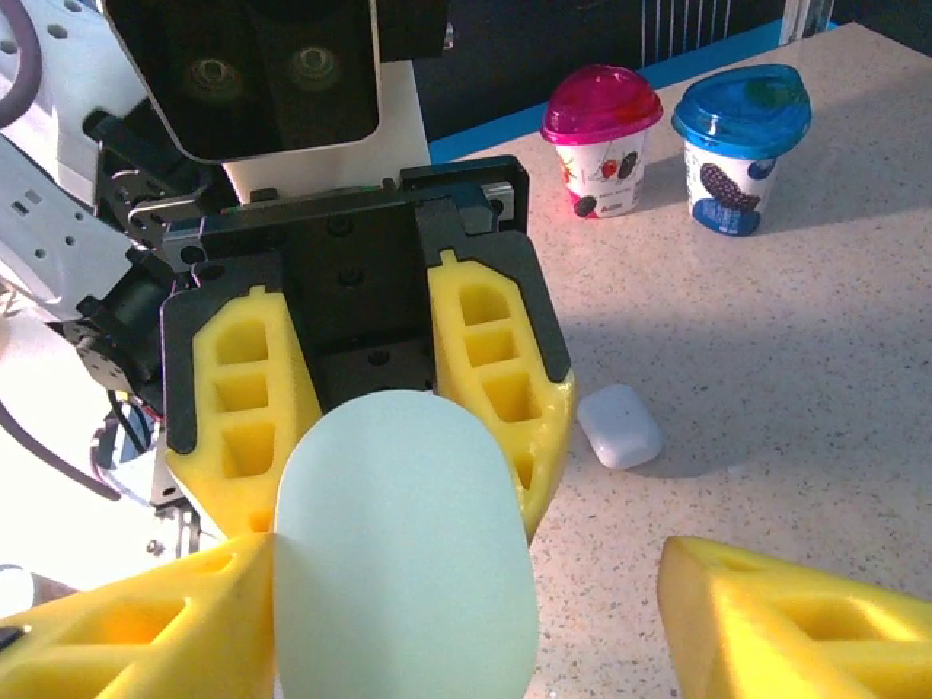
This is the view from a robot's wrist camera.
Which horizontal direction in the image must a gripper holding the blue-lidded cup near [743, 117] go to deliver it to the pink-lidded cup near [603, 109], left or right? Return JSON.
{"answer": "left"}
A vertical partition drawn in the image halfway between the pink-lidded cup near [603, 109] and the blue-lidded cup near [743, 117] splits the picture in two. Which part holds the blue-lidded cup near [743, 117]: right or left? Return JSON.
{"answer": "right"}
